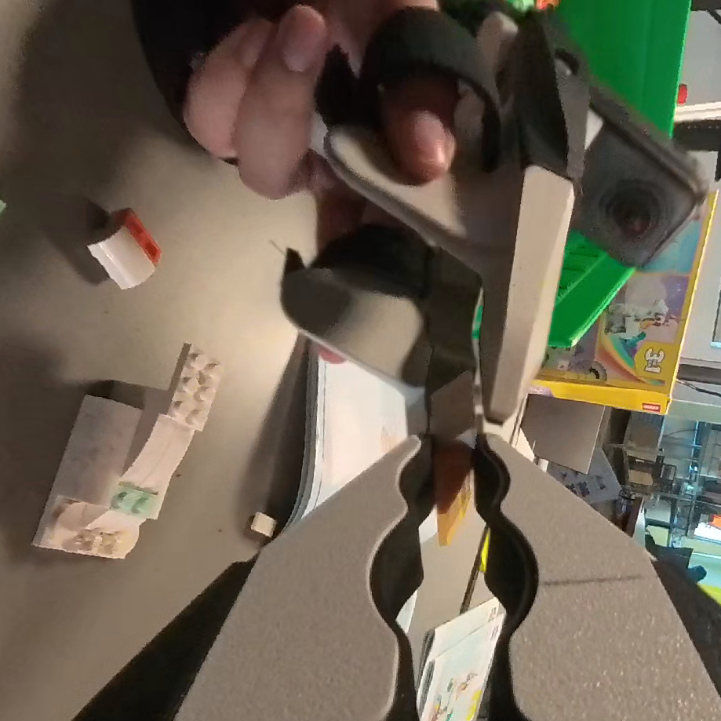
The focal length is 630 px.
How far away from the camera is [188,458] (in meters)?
0.251

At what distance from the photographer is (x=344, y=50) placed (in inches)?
7.93

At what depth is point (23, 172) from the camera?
0.649 ft

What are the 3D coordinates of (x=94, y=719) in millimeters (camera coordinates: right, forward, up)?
(-30, 70, -42)

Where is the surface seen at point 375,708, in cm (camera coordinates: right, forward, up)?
(0.2, 6.6, -4.0)

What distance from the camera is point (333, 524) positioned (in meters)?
0.102

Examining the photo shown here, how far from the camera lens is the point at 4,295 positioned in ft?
0.634

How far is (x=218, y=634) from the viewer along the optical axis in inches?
3.20

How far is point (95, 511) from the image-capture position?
0.672 ft

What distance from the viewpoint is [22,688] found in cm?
19.7

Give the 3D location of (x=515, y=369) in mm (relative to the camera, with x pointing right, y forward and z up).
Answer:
(35, 138, -4)

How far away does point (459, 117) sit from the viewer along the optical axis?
0.571 ft
